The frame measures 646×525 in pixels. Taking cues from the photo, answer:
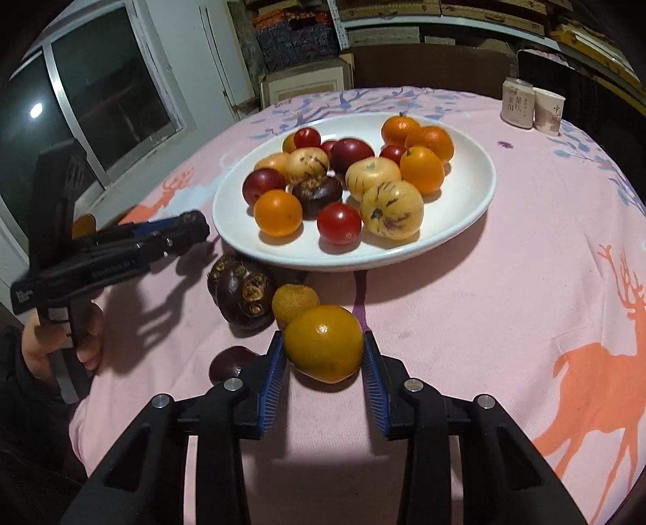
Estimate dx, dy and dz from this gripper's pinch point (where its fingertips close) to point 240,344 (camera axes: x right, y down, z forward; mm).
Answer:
(-56, 8, 21)

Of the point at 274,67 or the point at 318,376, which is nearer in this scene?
the point at 318,376

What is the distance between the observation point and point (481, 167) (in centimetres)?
16.6

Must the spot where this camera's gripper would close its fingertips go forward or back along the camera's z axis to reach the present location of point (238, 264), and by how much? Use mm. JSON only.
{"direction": "forward", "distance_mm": 20}

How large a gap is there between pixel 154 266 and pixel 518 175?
1.365 ft

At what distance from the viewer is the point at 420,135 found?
0.19m

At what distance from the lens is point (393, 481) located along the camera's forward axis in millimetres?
83

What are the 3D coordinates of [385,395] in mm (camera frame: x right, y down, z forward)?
(21, 40, 75)

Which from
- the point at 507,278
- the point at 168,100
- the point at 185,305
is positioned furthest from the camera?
the point at 168,100

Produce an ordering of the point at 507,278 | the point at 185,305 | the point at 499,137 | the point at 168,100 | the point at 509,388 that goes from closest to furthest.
the point at 509,388
the point at 507,278
the point at 185,305
the point at 499,137
the point at 168,100

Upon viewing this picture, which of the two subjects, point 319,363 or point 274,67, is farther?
point 274,67

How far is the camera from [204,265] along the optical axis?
0.21 m

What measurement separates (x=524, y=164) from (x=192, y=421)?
1.208 ft

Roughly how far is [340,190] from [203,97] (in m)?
1.49

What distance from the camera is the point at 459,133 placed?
0.20 meters

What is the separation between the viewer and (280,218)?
173 mm

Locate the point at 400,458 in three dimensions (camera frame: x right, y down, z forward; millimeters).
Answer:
(36, 86, 89)

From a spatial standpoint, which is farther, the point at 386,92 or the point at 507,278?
the point at 386,92

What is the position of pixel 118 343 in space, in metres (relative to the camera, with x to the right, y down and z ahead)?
(-0.198, 0.065, 0.172)

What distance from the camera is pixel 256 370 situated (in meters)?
0.09

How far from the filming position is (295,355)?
10.9 centimetres

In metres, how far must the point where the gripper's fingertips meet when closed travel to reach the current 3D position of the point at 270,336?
0.04

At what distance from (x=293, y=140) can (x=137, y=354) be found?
0.25 m

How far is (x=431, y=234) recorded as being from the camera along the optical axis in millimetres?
157

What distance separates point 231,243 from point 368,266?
92mm

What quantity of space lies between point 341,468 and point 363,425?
25mm

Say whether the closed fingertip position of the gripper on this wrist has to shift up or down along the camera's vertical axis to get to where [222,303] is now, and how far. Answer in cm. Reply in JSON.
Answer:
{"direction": "up", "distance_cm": 2.0}
